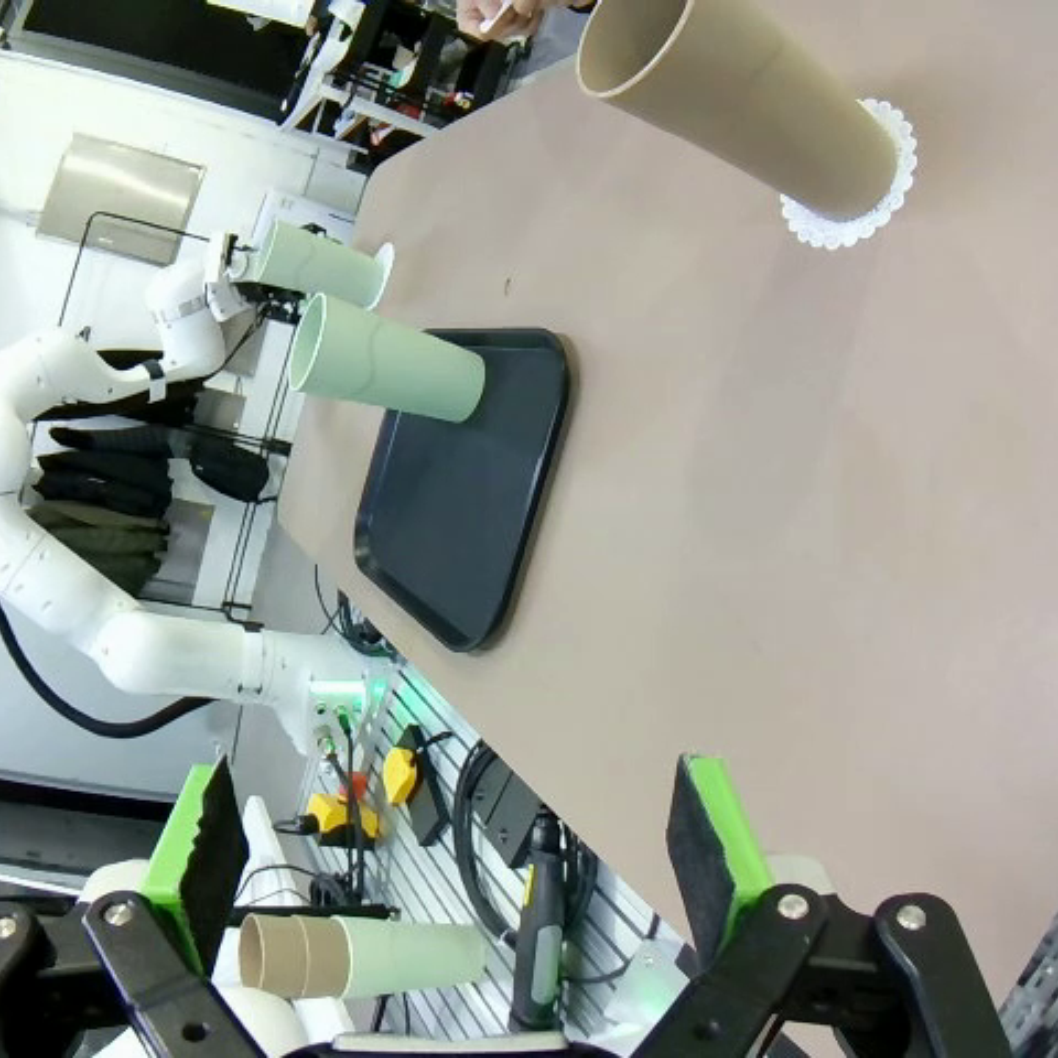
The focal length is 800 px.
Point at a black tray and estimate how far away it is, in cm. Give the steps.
Pixel: (455, 490)
Endpoints: (415, 618), (499, 332)
Apparent size = sqrt((499 - 415)**2 + (618 - 332)**2) = 298 px
Real size ~ 26.3 cm
Depth = focal length * real size / apparent size = 800 * 26.3 / 298 = 70.6 cm
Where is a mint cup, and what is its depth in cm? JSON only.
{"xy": [351, 353], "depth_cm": 62.8}
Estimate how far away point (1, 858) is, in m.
4.729
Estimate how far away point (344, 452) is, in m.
1.008
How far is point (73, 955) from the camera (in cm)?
10.0
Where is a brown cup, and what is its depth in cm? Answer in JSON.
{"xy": [708, 71], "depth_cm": 27.5}
